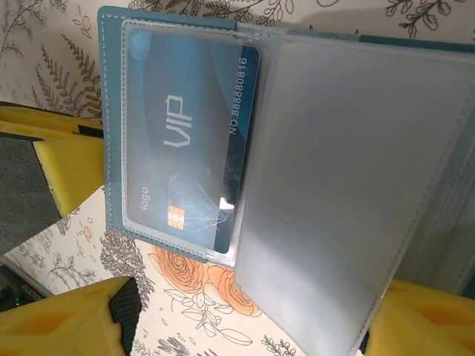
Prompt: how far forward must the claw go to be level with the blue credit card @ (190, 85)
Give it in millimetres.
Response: 40 millimetres along the approach axis.

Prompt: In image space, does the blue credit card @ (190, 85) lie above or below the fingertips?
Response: In the image, the blue credit card @ (190, 85) is above the fingertips.

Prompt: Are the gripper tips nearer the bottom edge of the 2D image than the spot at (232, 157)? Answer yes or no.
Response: Yes.

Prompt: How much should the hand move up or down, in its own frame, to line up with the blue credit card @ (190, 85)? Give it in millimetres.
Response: Shift 58 millimetres up.

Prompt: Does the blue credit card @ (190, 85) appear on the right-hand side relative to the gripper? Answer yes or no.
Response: no

